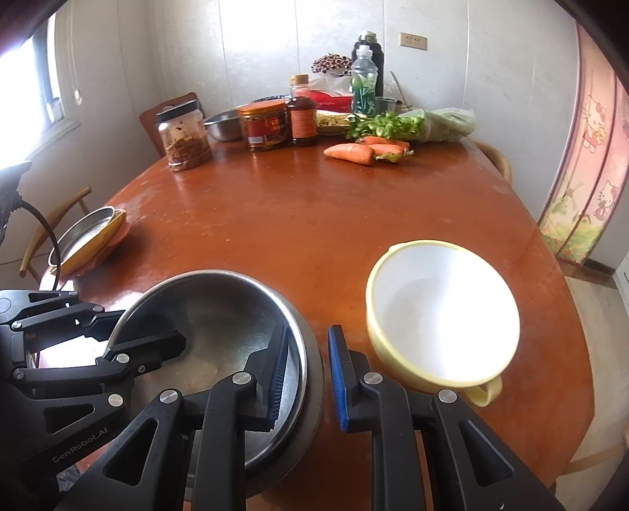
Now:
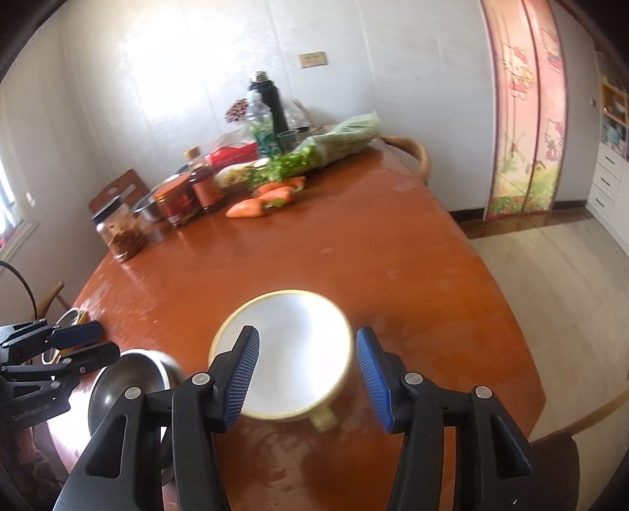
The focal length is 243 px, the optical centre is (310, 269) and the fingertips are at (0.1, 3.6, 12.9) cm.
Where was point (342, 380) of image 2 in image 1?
[512, 359]
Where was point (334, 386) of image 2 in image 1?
[508, 363]
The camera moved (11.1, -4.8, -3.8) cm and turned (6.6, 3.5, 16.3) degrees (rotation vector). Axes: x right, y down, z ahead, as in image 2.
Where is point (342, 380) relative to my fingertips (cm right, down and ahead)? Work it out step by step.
Match in image 1: (512, 359)
Lens distortion: too large to triangulate
Estimated depth ~ 14.4 cm
Right of the camera ~ 2.1 cm
Down from the camera ~ 7.2 cm
From the fingertips = (right, down, depth) - fingertips = (2.1, 7.2, 14.4) - (0.1, 3.6, 12.9) = (2.0, 3.6, 1.5) cm
If I closed now, would that point be between the fingertips? no
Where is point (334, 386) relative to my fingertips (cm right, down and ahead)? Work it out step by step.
Match in image 1: (508, 363)
Lens distortion: too large to triangulate
Estimated depth ~ 14.2 cm
Right of the camera ~ 1.6 cm
Down from the camera ~ 7.5 cm
From the fingertips = (right, down, depth) - fingertips = (1.6, 7.5, 14.2) - (0.1, 3.6, 12.9) = (1.5, 3.9, 1.3) cm
If I closed now, would that point be between the fingertips? no
